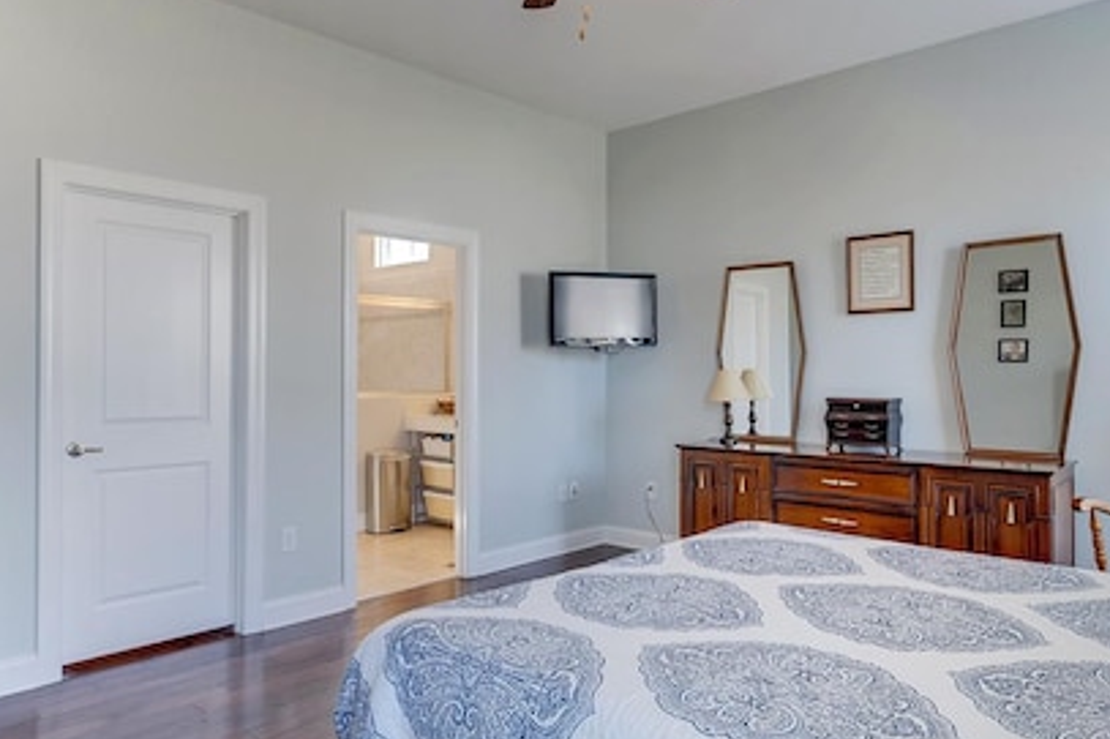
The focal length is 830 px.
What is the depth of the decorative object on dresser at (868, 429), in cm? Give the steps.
Edge pixels: (824, 424), (902, 424)
True span ~ 39.2 cm
Apparent span = 902 - 824 = 78 px
Depth = focal length * true span / apparent span = 830 * 39.2 / 78 = 417.1 cm
